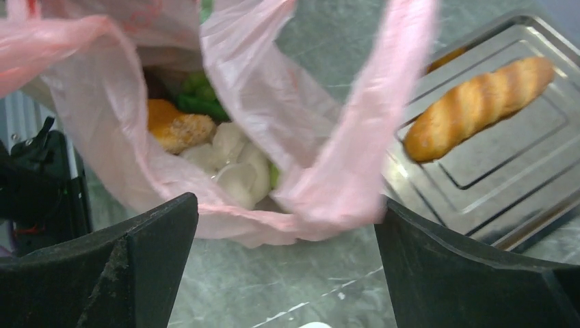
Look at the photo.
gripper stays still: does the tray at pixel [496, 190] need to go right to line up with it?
no
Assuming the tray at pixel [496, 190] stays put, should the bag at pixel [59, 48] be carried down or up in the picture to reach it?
down
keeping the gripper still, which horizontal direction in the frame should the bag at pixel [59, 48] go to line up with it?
right
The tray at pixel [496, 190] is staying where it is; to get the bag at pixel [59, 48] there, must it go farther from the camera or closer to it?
farther
